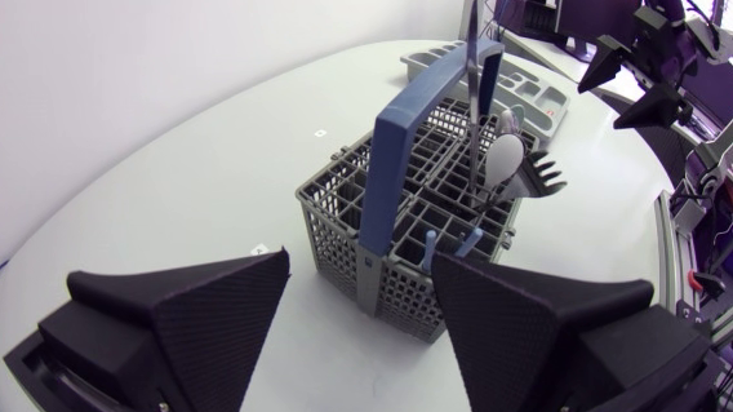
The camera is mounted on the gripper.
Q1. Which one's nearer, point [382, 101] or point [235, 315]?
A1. Point [235, 315].

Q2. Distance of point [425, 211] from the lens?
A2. About 20.1 cm.

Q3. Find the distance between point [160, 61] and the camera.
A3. About 39.8 cm.

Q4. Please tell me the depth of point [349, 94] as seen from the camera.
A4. About 56.3 cm.

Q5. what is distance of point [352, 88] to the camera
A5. About 58.1 cm.

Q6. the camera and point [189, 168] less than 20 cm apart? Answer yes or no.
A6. No.

